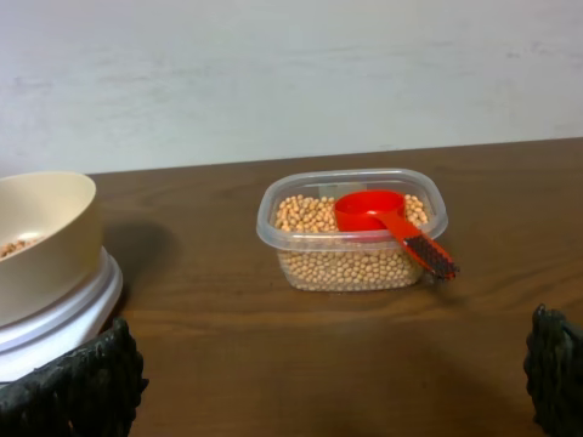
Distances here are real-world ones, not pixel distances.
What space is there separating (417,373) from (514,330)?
8.8 centimetres

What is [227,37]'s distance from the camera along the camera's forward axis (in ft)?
1.761

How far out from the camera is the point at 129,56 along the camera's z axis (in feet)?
1.823

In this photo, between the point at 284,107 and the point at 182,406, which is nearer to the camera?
the point at 182,406

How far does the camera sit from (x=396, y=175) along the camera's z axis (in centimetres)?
38.1

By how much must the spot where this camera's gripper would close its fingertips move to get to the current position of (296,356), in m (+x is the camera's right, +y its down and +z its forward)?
(-0.003, 0.070, 0.204)

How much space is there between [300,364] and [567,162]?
47.5 centimetres

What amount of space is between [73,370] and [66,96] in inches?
24.26

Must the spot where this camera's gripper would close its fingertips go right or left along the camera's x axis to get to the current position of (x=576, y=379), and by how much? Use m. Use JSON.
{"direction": "right", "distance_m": 0.045}

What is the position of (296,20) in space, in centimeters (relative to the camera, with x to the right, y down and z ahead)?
(0.8, -26.4, 52.1)

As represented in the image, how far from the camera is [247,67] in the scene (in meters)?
0.555

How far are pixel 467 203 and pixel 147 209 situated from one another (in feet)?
1.324

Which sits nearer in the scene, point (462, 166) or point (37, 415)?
point (37, 415)

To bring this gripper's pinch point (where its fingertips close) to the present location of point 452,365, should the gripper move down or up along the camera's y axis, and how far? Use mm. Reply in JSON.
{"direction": "down", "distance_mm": 71}

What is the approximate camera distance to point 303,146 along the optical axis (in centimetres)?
61.2

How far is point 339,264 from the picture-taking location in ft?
1.057

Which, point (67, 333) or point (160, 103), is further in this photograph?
point (160, 103)

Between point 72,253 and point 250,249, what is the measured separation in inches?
6.58

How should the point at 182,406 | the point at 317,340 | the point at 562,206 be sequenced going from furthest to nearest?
the point at 562,206
the point at 317,340
the point at 182,406

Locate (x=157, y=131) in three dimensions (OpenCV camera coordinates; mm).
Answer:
(-200, -131, 610)

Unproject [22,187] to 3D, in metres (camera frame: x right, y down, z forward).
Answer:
(-0.253, -0.029, 0.392)

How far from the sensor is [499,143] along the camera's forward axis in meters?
0.588

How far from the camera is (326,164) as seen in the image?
1.932 feet

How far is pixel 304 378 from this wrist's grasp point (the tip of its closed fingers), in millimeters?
203

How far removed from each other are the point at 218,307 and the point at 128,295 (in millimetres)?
94

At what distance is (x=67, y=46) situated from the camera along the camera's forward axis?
0.554 metres

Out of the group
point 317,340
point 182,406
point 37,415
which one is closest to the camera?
point 37,415
